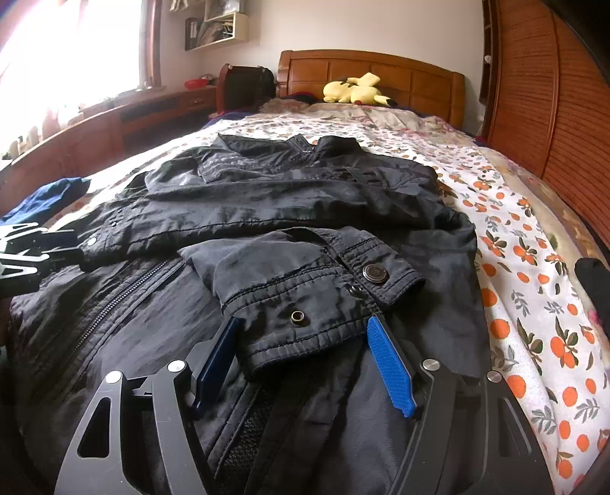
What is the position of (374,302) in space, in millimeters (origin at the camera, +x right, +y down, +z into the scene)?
(40, 26, 134)

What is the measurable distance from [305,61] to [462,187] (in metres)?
1.78

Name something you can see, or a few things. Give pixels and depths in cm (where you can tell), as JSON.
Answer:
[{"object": "yellow plush toy", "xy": [354, 89], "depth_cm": 128.5}, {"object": "orange-flower sheet", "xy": [533, 267]}, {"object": "desk", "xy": [115, 118]}, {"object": "wooden headboard", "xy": [381, 76], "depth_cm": 128.6}]

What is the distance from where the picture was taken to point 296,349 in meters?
0.11

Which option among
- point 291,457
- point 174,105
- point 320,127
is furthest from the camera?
point 174,105

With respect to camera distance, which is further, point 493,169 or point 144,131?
point 144,131

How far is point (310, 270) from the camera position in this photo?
144 mm

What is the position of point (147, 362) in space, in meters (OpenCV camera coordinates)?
(-0.089, 0.058, 0.100)

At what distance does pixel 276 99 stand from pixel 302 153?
133.4cm

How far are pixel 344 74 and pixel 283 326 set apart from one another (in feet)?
6.27

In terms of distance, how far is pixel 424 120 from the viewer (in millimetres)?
1169

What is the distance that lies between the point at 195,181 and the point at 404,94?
1.71m

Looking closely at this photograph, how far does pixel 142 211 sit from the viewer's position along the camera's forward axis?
0.24 meters

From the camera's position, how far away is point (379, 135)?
0.73m

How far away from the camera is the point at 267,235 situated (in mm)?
181

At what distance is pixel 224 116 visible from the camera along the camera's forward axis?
1060 millimetres

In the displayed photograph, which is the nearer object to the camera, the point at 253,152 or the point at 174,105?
the point at 253,152

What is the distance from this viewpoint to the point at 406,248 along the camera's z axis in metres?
0.20
